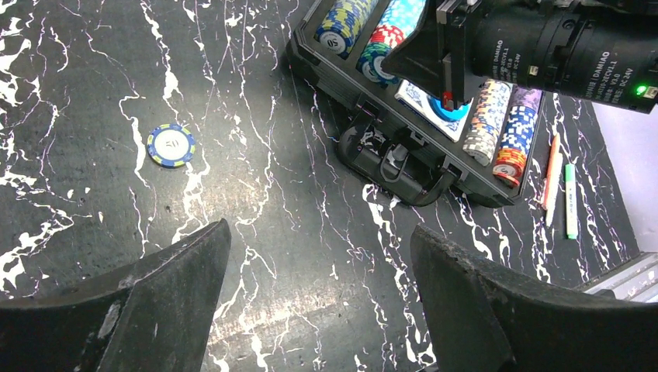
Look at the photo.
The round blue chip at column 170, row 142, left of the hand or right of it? Left.
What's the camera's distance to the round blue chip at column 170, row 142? 30.2 cm.
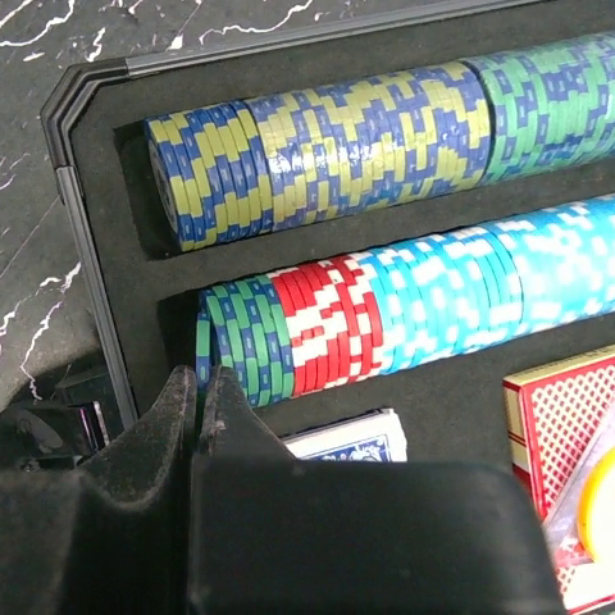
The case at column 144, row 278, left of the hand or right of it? Left.
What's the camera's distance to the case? 16.5 cm.
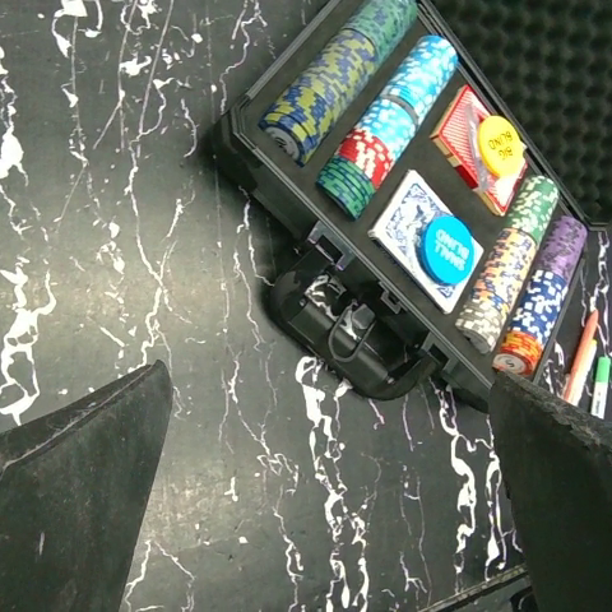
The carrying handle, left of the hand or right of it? Right.
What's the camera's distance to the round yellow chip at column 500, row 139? 44.3 cm.
